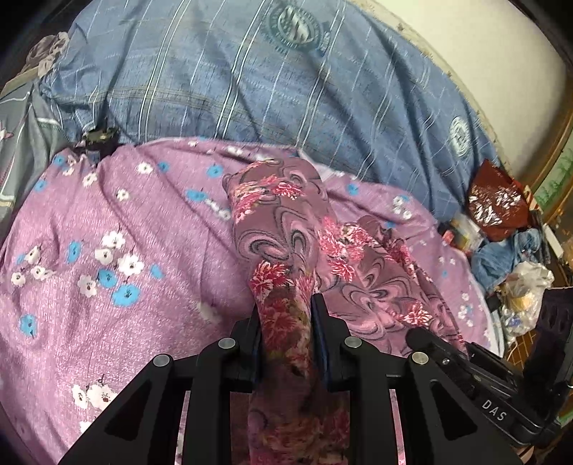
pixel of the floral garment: (282, 229)
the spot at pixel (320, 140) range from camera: 43.7 cm
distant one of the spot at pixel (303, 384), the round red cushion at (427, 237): Round red cushion not found
